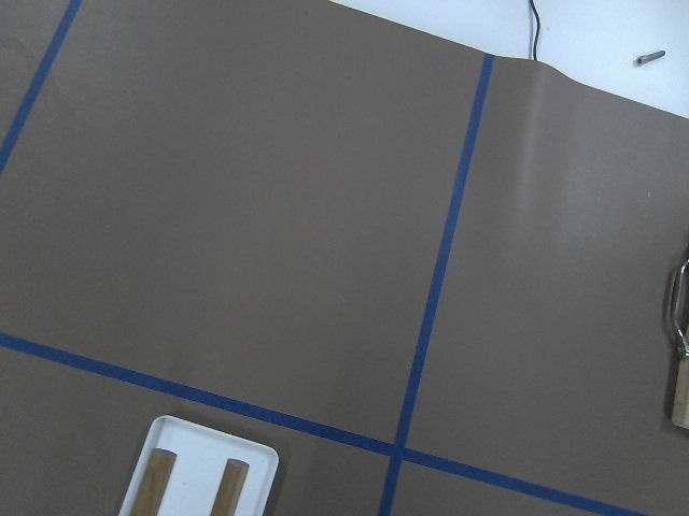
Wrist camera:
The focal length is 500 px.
[request] Please compute the straight-line distance between pixel (137, 248) and pixel (34, 382). (Unit: mm) Leave out the unit.
[reply] 134
[request] How much distance separates the camera from pixel (618, 430) (mm)? Leave out the unit.
[reply] 447
[request] Camera-to-pixel (354, 261) range (mm)? Leave out the unit.
[reply] 454
[request] Tell me how far into the scene pixel (34, 382) sits, measured from the camera. (Unit: mm) Leave out the unit.
[reply] 407
